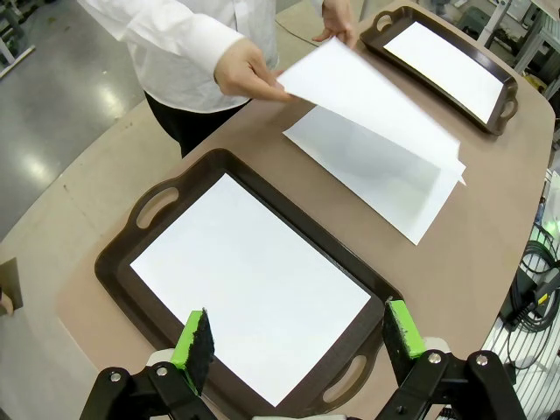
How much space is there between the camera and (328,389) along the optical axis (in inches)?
15.52

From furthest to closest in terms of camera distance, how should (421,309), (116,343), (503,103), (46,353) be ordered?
(46,353), (503,103), (421,309), (116,343)

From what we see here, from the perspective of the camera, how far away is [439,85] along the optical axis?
0.609 m

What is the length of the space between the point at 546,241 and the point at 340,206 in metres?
0.669

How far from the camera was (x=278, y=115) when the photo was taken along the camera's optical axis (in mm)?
556

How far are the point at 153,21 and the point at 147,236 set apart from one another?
0.327 m

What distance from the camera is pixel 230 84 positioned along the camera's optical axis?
1.206 feet

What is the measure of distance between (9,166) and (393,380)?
2134 millimetres

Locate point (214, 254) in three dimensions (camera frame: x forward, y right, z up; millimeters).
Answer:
(457, -93, -59)

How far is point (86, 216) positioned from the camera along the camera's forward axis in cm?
133.8

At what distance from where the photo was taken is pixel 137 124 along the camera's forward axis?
5.040 ft

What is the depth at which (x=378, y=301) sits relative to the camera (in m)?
0.442

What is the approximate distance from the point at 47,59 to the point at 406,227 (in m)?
2.578

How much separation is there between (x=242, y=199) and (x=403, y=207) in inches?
10.49

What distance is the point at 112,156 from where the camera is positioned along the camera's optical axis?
1.463m

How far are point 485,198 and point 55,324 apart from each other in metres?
1.647

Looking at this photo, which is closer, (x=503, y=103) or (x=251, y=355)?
(x=251, y=355)

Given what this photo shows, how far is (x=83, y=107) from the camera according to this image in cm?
156.8

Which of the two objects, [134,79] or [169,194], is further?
[134,79]

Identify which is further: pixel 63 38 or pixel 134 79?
pixel 63 38

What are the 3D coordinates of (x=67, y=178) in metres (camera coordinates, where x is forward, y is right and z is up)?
(1.406, -1.108, 0.188)

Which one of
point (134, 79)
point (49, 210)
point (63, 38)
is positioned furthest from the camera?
point (63, 38)

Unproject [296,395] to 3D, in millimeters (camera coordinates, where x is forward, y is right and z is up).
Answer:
(389, 25, -251)
